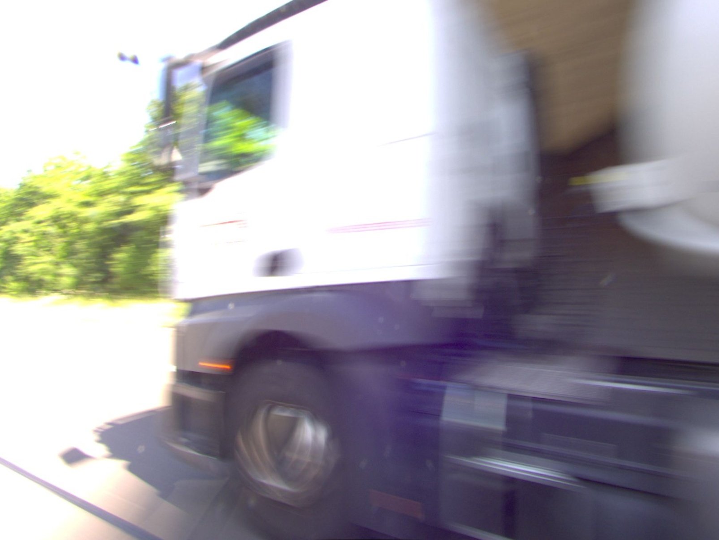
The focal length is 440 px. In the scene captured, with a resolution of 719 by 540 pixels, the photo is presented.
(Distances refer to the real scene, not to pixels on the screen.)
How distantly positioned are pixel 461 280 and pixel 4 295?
4071 centimetres

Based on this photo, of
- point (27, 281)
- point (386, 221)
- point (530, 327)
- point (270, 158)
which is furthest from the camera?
point (27, 281)

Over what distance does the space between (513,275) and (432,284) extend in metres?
0.38

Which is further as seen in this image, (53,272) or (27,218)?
(27,218)

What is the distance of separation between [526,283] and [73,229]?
34661 mm

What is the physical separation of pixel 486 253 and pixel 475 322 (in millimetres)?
314

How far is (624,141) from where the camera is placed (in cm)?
333

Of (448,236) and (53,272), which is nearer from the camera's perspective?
(448,236)

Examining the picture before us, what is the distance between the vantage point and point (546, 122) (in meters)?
1.81

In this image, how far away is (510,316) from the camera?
6.00 ft

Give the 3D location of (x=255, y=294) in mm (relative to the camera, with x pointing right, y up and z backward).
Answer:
(-645, -146, -2748)

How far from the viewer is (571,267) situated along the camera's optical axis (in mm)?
1755

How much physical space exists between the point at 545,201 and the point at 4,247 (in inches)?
1722

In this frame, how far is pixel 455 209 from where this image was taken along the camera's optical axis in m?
2.02

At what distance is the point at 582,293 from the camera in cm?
174

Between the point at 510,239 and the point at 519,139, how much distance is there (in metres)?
0.41

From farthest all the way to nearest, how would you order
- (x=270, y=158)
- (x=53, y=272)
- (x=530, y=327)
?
(x=53, y=272), (x=270, y=158), (x=530, y=327)

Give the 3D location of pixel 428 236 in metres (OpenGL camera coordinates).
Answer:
(0.33, 0.15, -2.10)

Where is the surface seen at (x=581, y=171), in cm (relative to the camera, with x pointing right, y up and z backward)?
(89, 38, -176)

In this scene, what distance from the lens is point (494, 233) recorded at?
1.92m

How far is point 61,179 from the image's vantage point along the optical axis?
32308mm

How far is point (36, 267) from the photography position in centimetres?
2844

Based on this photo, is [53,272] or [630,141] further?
[53,272]
